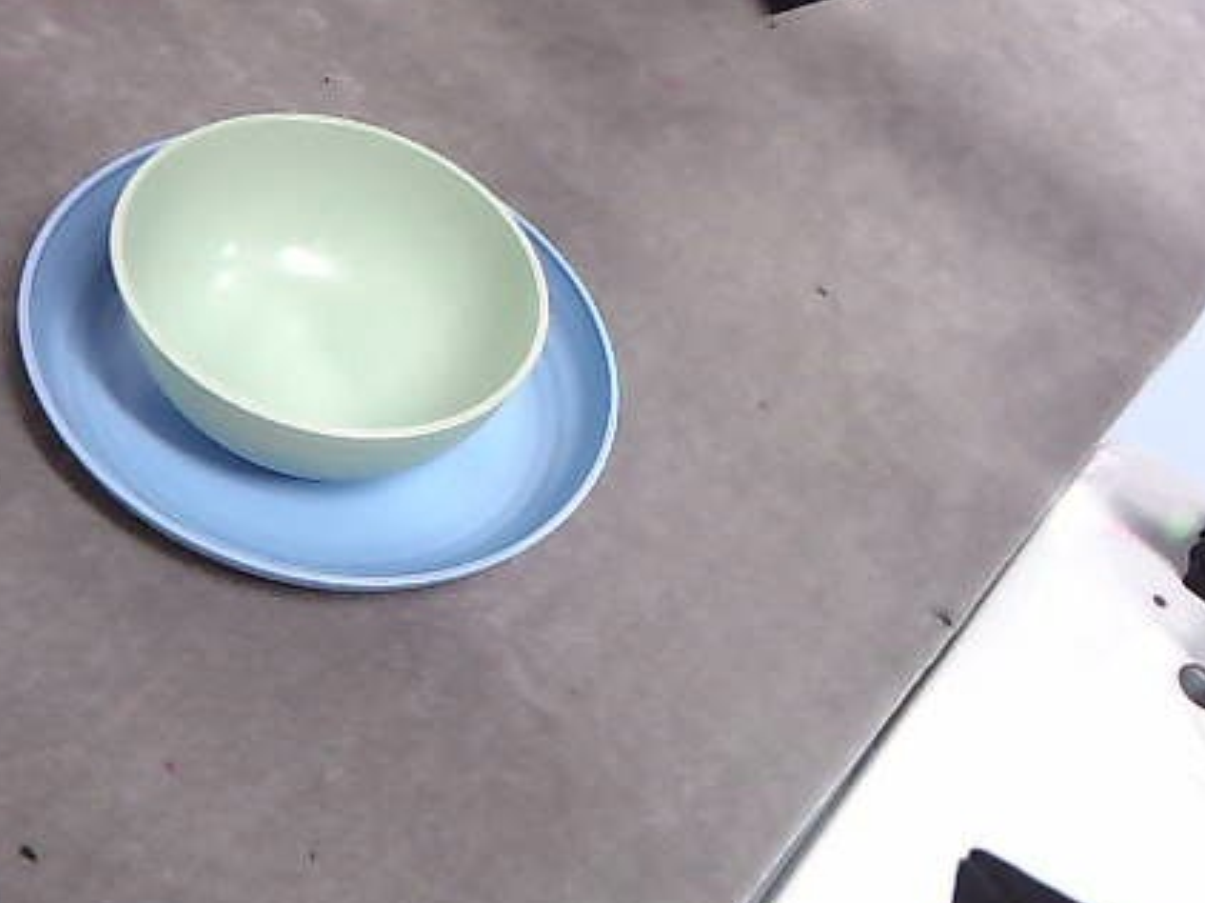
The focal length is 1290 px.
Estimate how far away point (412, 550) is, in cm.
41.5
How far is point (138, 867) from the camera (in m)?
0.35
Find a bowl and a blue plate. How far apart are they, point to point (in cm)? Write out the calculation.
Bowl: at (332, 295), depth ≈ 47.1 cm
Blue plate: at (441, 521), depth ≈ 42.5 cm
Difference in the image plane ≈ 9.3 cm
Depth difference = 47.1 − 42.5 = 4.6 cm
Distance = √(difference in the image plane² + depth difference²) = √(9.3² + 4.6²) = 10.4 cm
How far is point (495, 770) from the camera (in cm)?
39.1
